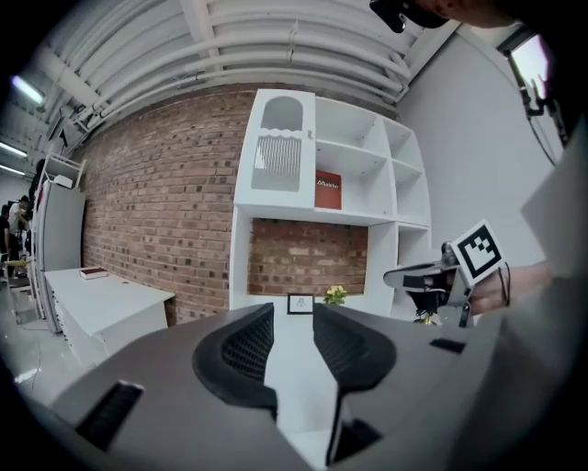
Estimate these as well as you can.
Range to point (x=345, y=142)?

~79.6cm

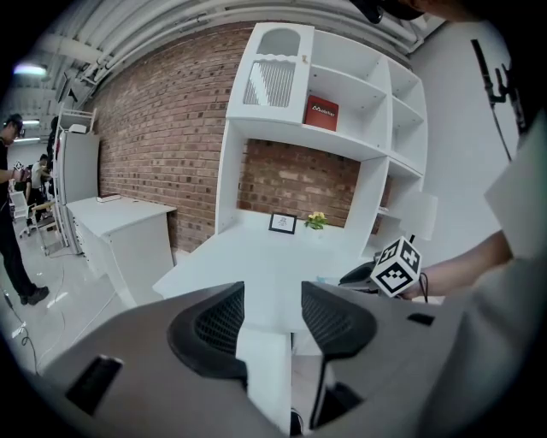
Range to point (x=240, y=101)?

~39.7cm

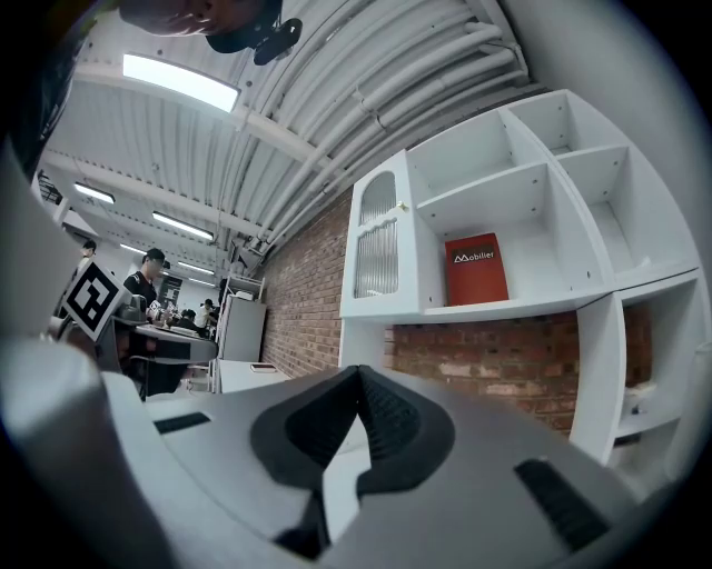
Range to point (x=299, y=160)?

~136.5cm

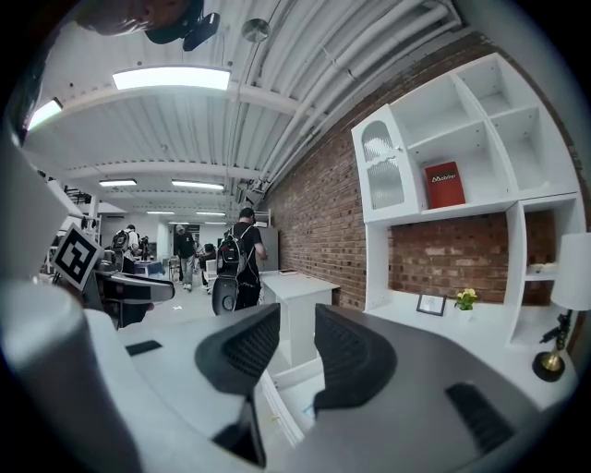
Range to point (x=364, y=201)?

~73.3cm

